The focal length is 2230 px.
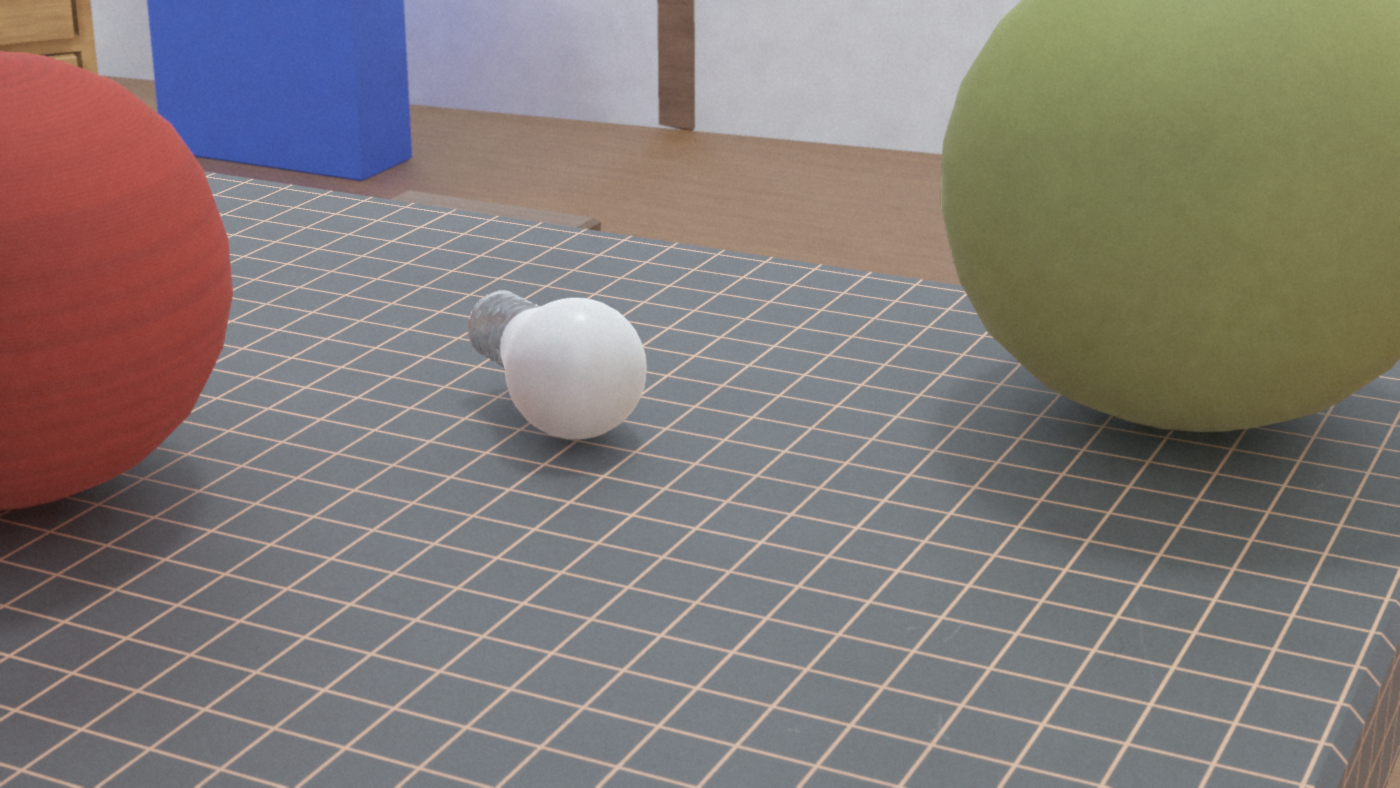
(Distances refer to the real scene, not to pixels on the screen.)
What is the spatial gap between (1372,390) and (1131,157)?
3.30 inches

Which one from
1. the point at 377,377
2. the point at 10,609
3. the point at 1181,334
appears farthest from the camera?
the point at 377,377

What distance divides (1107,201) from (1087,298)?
1.5cm

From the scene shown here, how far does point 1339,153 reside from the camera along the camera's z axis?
0.316 meters

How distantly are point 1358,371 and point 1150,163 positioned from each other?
0.161 feet

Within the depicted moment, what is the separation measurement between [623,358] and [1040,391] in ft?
0.247

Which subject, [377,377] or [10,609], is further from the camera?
[377,377]

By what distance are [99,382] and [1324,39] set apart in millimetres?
180

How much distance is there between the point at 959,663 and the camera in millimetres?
289

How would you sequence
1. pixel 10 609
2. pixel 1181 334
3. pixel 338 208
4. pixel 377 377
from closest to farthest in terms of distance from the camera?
1. pixel 10 609
2. pixel 1181 334
3. pixel 377 377
4. pixel 338 208

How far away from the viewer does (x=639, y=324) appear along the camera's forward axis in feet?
1.337

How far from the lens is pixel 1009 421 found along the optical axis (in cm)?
36.4

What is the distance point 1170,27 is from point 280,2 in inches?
105.67

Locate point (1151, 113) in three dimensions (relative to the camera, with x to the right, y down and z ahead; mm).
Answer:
(65, -40, 319)

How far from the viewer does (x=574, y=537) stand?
324 mm

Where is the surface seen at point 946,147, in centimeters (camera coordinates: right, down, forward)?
(3.9, -3.9, 35.5)

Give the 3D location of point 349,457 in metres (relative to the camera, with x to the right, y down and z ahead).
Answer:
(-0.055, 0.010, 0.351)

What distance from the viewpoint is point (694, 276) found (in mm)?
433

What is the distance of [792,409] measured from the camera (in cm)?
36.9

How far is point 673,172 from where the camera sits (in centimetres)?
297.5

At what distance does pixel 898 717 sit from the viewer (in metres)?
0.276

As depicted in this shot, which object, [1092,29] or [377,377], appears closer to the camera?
[1092,29]
